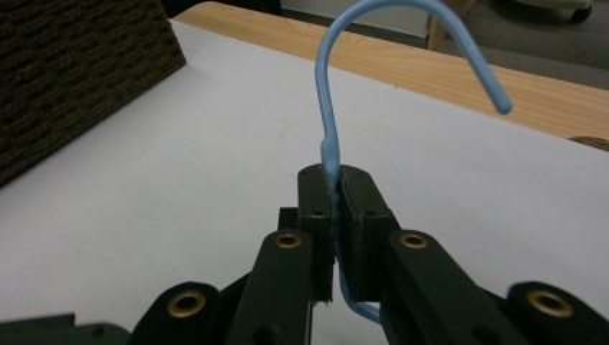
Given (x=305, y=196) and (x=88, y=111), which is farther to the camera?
(x=88, y=111)

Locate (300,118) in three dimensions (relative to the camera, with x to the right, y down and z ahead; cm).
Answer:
(-0.2, -4.4, 25.7)

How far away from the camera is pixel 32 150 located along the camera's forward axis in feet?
0.858

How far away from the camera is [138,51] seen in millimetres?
298

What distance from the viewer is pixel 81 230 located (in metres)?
0.217

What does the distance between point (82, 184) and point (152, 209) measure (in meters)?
0.077

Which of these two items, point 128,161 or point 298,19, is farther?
point 298,19

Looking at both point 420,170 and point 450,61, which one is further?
point 450,61

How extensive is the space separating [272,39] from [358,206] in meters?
0.359

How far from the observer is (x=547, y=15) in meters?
1.343

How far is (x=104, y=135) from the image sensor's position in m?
0.285

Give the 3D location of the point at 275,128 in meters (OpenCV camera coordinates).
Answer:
(-0.023, -0.035, 0.254)

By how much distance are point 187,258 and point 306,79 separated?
0.611ft

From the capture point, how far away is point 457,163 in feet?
0.672

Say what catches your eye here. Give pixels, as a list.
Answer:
- blue wire hanger [325,108]

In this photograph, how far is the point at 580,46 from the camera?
1.181 metres

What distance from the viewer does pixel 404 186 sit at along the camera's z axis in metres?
0.200

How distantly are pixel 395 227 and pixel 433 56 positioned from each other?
0.959 feet
